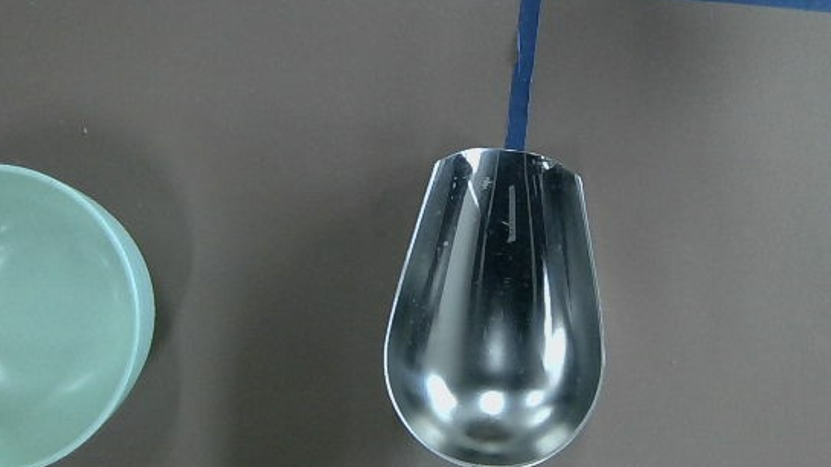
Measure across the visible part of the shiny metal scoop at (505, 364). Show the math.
True size: about 9.9 cm
Edges: (385, 364), (603, 364)
Size in the image = 603 - 385 = 218 px
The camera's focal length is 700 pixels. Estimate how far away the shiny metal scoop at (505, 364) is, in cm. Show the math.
Depth = focal length * true size / size in the image = 700 * 9.9 / 218 = 31.8 cm
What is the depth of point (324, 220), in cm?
35.4
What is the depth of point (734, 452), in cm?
34.4
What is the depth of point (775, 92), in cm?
34.8
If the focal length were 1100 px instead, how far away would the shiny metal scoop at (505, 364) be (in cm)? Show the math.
Depth = focal length * true size / size in the image = 1100 * 9.9 / 218 = 50.0 cm
